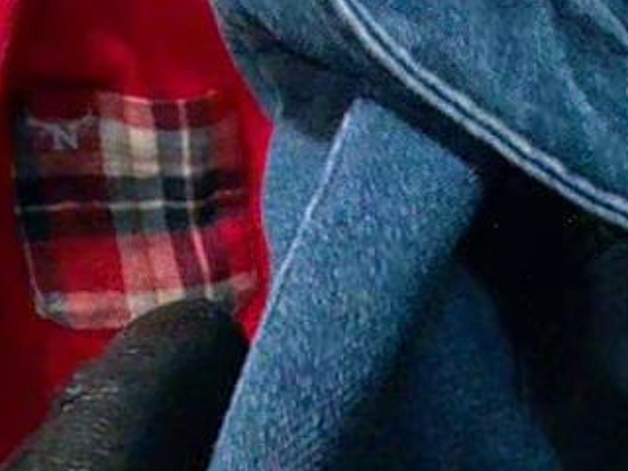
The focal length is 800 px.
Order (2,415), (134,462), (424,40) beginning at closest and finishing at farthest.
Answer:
(134,462) → (424,40) → (2,415)

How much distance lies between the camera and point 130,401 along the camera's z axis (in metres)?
0.07

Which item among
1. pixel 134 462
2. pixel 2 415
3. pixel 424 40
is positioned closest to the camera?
pixel 134 462

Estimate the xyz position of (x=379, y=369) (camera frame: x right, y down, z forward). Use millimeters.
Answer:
(6, 13, 76)

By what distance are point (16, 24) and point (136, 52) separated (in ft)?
0.13

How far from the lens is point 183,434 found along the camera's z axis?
7.5 centimetres

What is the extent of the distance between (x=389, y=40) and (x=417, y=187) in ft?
0.06

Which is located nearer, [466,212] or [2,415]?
[466,212]

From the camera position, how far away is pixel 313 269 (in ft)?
0.26

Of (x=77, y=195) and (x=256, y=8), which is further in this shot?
(x=77, y=195)

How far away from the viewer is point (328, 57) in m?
0.10

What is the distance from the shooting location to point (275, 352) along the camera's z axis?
0.07m

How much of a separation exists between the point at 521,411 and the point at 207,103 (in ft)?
0.78

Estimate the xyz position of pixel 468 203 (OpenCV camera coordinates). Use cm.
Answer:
(1.7, -0.4, 8.8)

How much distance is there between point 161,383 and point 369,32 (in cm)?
4.3

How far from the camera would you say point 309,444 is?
68mm

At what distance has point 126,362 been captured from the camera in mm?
79

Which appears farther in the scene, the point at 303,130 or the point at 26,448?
the point at 303,130

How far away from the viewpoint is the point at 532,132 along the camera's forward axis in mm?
88

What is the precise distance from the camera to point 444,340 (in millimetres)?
90

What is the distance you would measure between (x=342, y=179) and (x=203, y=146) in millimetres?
237

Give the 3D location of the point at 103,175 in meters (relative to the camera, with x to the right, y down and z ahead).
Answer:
(-0.079, -0.022, 0.315)

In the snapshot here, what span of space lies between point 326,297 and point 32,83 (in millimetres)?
255
